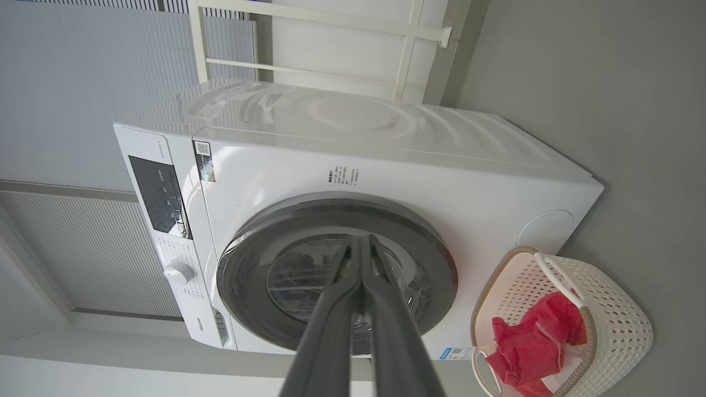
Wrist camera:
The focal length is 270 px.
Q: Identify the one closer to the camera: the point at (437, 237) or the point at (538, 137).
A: The point at (437, 237).
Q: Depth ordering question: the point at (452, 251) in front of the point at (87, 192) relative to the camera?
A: Yes.
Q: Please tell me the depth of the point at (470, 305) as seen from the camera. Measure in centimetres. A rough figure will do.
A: ~59 cm.
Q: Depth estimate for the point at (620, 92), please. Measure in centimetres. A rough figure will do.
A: ~43 cm.
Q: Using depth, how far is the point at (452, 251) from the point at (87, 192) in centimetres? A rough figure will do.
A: ~180 cm.
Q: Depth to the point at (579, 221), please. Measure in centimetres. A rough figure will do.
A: ~46 cm.
